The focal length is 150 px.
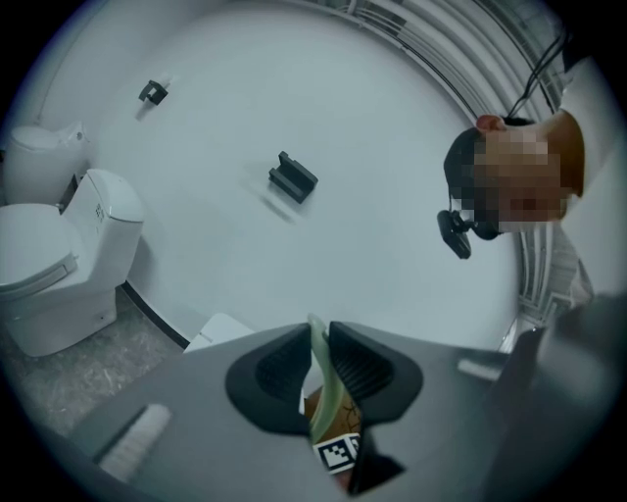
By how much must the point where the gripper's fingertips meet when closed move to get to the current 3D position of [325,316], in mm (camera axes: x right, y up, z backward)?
(36, -260, -563)

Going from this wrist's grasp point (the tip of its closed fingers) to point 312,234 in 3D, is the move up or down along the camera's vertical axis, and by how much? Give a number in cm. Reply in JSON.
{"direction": "up", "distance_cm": 12.3}

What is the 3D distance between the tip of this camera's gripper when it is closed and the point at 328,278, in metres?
0.549

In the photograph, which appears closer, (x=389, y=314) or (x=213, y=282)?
(x=213, y=282)

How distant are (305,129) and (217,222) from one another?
0.565 m

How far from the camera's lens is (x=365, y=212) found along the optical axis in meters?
0.638

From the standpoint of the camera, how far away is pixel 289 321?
65.2cm

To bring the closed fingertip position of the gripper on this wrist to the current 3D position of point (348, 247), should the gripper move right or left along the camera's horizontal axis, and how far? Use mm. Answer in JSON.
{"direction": "right", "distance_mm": 133}

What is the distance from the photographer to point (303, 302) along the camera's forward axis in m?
0.649

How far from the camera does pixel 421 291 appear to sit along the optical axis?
2.431 ft

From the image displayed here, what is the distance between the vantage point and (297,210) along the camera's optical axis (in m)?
0.599

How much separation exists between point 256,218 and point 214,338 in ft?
1.552

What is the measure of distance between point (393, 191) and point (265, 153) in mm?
620

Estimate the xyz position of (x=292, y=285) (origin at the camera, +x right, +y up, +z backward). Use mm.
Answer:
(-106, -153, -633)

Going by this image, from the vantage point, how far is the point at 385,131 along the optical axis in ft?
1.982

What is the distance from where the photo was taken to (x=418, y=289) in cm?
73.6

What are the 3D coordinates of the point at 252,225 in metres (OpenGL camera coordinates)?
(-0.269, 0.106, -0.580)

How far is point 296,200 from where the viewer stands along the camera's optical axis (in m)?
0.591

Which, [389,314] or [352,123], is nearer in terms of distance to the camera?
[352,123]

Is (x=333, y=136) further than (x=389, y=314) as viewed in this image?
No

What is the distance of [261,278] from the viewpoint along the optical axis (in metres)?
0.610

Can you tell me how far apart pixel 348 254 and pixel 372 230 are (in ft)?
0.526

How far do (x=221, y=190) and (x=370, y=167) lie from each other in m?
0.680

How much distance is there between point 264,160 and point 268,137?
114 millimetres

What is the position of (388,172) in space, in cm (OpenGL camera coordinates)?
(35.3, 39.0, -63.1)
